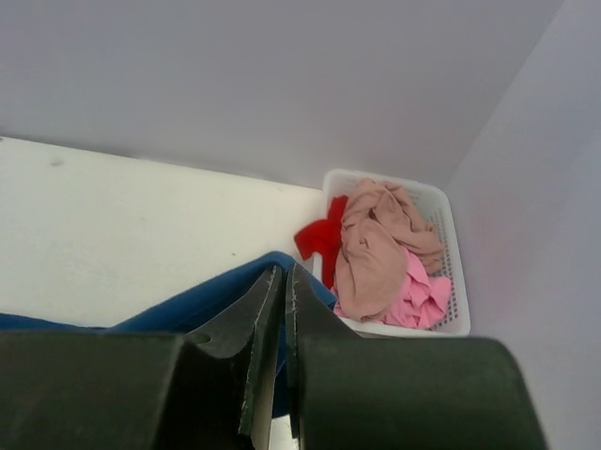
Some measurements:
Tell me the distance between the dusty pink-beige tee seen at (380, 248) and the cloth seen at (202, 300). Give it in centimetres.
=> 50.9 cm.
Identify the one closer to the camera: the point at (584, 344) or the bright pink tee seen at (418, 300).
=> The point at (584, 344).
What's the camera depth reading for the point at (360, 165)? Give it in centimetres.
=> 81.5 cm.
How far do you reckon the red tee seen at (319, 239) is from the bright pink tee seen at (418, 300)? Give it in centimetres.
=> 19.9 cm.
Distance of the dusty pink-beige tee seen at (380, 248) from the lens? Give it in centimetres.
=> 64.7 cm.
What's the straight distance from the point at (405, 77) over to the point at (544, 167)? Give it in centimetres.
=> 27.5 cm.
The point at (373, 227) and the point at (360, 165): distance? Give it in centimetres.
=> 19.4 cm.
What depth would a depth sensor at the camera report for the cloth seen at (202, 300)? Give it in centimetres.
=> 17.3 cm.
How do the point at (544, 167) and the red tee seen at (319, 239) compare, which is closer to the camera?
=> The point at (544, 167).
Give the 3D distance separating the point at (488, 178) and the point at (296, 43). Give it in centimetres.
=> 40.8 cm.
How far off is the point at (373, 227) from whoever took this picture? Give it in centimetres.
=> 68.1 cm.
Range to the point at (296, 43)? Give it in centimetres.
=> 61.7 cm.
